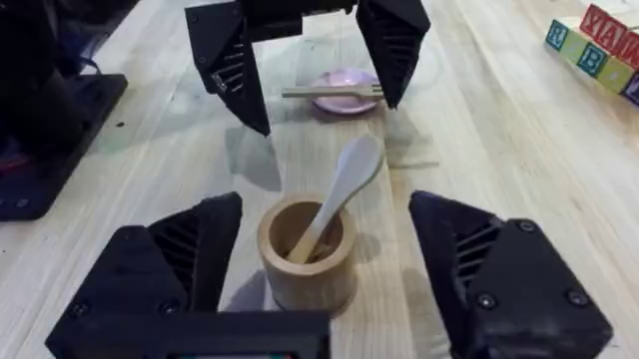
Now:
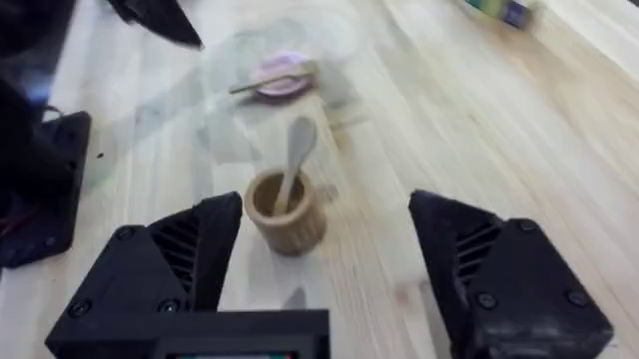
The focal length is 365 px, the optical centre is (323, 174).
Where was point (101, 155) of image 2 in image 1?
[121, 124]
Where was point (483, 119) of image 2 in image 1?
[588, 206]
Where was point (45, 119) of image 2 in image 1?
[83, 72]
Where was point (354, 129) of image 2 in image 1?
[417, 173]
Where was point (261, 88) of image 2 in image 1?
[318, 99]
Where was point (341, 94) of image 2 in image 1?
[411, 130]
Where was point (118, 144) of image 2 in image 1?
[144, 117]
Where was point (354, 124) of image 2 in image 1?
[418, 168]
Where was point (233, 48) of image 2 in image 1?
[299, 52]
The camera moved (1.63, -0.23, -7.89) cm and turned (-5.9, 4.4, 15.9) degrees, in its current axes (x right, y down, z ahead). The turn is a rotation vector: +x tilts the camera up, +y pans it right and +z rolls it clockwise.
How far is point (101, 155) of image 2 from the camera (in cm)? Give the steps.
Match in image 1: (121, 124)
Lens distortion: small
With the camera's turn undone = (121, 124) rotated by (5.9, -4.4, -15.9) degrees = (68, 147)
Parallax in x = 68 − 101 = -33 px
Pixels from centre = 68 − 323 = -255 px
Depth = (focal length × move right − pixels from centre × move ahead) ÷ parallax = (365 × 1.63 − (-255) × (-7.89)) ÷ (-33) = (594.95 − 2011.95) ÷ (-33) = -1417 ÷ (-33) = 42.9 cm
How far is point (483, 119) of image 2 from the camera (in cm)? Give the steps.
Match in image 1: (588, 206)
Lens distortion: small
With the camera's turn undone = (588, 206) rotated by (5.9, -4.4, -15.9) degrees = (543, 101)
Parallax in x = 543 − 483 = 60 px
Pixels from centre = 543 − 323 = 220 px
Depth = (focal length × move right − pixels from centre × move ahead) ÷ parallax = (365 × 1.63 − 220 × (-7.89)) ÷ 60 = (594.95 − (-1735.8)) ÷ 60 = 2330.75 ÷ 60 = 38.8 cm
